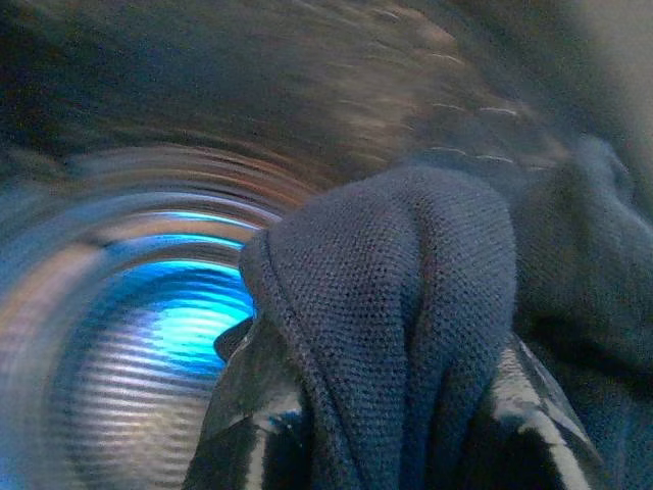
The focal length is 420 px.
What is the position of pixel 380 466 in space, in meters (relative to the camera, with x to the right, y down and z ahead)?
(0.007, 0.031, 0.057)

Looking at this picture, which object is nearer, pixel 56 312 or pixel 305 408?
pixel 305 408

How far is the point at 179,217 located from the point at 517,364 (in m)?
0.535

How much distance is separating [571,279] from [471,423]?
4.1 cm

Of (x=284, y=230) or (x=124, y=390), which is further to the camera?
(x=124, y=390)

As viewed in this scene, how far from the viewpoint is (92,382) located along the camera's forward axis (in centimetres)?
48.4

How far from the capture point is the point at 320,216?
0.076 metres

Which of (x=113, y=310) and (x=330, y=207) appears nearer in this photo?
(x=330, y=207)

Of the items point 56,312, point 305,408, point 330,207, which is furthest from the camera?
point 56,312

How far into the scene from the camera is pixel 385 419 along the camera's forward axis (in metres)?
0.057

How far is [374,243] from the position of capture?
2.51 inches

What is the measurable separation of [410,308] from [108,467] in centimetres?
53.7

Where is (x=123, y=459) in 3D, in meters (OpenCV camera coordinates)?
(-0.236, 0.248, 0.472)

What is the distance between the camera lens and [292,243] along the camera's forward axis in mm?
72

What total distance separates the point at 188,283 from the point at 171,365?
0.102 meters

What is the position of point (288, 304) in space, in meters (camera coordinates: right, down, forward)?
(-0.006, 0.009, 0.063)

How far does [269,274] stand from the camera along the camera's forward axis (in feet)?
0.224

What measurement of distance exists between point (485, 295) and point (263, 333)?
35mm

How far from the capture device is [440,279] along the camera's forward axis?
6.1 cm

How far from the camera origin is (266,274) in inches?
2.69

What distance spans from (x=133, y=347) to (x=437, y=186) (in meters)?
0.521

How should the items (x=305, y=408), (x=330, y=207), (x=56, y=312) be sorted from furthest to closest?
(x=56, y=312)
(x=330, y=207)
(x=305, y=408)

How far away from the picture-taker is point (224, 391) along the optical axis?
0.207 feet
